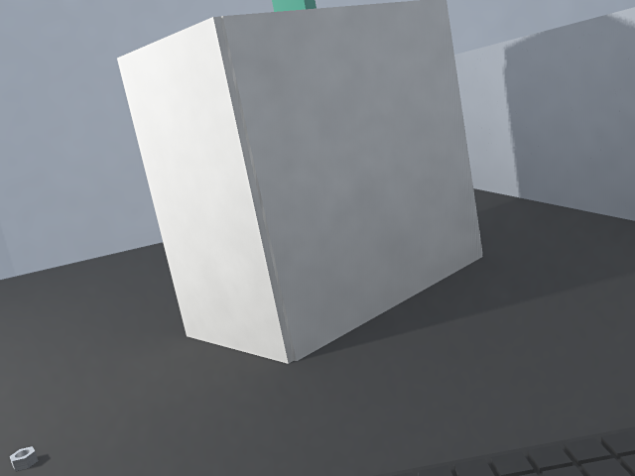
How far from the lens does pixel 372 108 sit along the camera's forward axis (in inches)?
23.37

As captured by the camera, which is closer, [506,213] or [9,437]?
[9,437]

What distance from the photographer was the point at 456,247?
2.275ft

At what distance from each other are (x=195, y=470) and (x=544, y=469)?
20.9 centimetres

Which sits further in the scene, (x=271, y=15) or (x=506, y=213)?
(x=506, y=213)

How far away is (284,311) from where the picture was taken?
527mm

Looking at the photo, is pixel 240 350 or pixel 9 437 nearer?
pixel 9 437

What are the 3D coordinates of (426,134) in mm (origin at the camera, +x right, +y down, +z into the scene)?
(111, -107, 651)

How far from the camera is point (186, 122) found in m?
0.539

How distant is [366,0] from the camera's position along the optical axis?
263.7 centimetres

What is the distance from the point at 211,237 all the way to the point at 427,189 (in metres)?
0.233

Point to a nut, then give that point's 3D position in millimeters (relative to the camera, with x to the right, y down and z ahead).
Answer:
(24, 458), at (-207, 156, 435)

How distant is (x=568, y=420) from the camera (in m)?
0.377

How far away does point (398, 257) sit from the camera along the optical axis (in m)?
0.625

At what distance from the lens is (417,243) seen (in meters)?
0.645

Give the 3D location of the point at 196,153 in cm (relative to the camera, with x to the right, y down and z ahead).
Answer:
(-10.5, -7.4, 54.1)

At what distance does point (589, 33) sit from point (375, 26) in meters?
0.311

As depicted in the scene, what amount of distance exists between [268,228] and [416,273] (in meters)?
0.200
